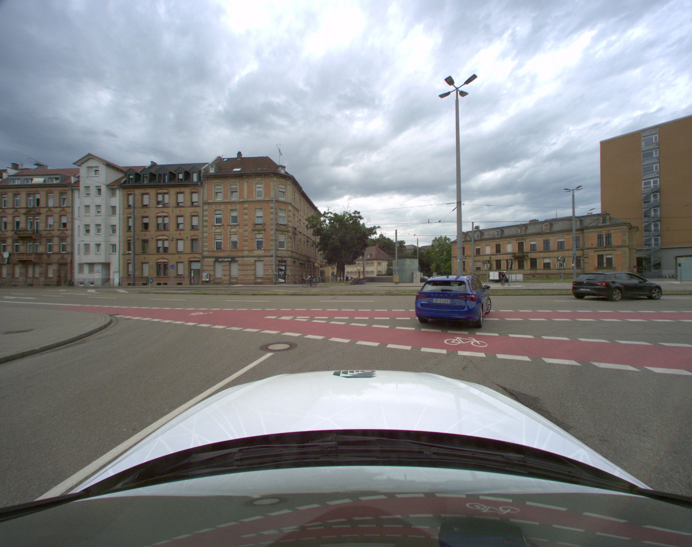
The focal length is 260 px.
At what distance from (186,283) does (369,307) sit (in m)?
35.0

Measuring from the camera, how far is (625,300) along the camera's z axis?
12.5m

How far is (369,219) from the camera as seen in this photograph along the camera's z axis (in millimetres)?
39026

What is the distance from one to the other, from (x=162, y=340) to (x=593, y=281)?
17.8 m

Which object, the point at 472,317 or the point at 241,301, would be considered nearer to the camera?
the point at 472,317

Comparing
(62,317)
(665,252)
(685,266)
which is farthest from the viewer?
(665,252)

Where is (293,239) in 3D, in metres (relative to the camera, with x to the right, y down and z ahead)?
(-8.77, -4.88, 39.85)

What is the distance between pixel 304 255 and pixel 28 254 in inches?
1550

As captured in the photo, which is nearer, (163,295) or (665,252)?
(163,295)

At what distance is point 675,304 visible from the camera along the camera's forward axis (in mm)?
11161

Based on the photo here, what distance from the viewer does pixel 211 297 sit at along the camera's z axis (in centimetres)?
1746

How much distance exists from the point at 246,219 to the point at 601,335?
122 feet

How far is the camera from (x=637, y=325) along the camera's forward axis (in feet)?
23.2

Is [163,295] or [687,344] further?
[163,295]

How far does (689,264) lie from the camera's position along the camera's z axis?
45.6m

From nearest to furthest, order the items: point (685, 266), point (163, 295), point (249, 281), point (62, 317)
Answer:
point (62, 317) → point (163, 295) → point (249, 281) → point (685, 266)

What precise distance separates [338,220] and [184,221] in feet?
72.4

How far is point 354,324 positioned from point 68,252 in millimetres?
51556

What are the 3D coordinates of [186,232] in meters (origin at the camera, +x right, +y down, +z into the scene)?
(-23.33, -5.51, 36.79)

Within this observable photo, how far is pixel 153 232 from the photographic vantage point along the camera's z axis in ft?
122

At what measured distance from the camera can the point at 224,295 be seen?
18.9m

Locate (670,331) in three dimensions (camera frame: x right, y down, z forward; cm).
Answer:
(798, 147, 647)

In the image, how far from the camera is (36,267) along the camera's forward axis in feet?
127
